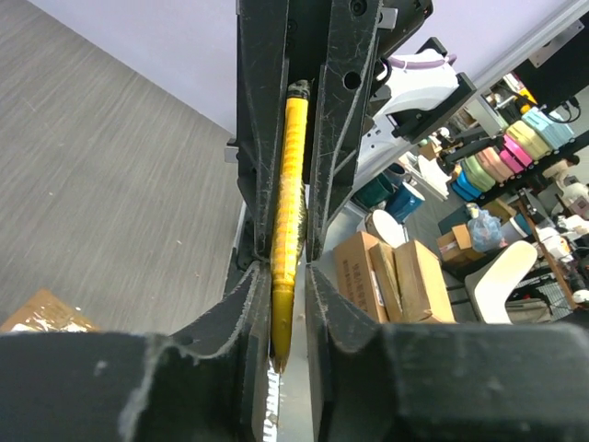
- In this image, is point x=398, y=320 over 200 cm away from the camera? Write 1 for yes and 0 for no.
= 0
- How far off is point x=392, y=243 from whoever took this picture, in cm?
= 91.3
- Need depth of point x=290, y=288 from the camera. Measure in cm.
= 13.0
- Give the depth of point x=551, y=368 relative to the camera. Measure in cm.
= 3.2
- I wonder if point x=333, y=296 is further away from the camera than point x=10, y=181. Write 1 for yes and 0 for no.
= 0
